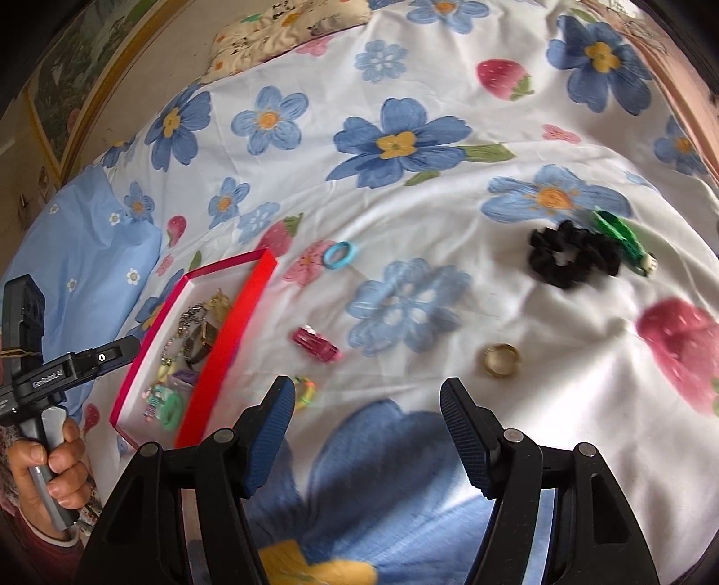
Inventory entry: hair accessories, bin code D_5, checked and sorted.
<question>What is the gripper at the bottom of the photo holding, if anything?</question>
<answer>Nothing, its jaws are empty</answer>
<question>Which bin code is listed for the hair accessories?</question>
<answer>D_5</answer>
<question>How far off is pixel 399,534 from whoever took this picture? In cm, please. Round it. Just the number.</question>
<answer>9</answer>
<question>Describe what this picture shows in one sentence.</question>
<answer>An open gripper is poised over a white bedspread with blue flowers and strawberries, where hair accessories and small trinkets lie near a red-edged box, while a hand holds another gripper at the left.</answer>
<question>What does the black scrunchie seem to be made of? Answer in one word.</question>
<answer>Fabric</answer>
